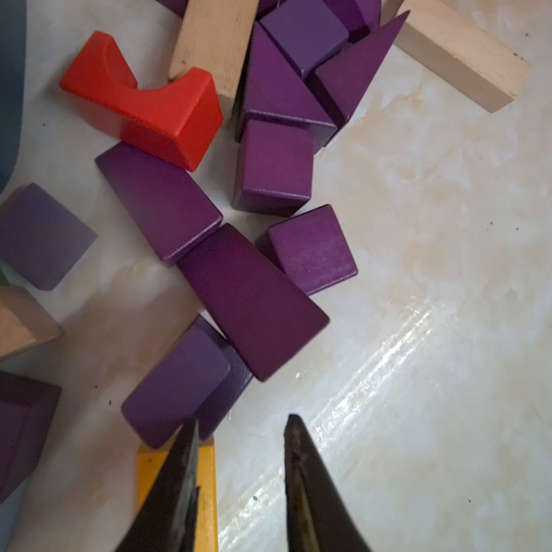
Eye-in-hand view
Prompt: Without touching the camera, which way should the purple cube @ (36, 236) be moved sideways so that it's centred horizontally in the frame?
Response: Right.

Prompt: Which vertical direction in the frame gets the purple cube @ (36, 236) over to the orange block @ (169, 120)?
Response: Up.

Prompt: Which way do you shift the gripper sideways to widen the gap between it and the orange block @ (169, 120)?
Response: Right.

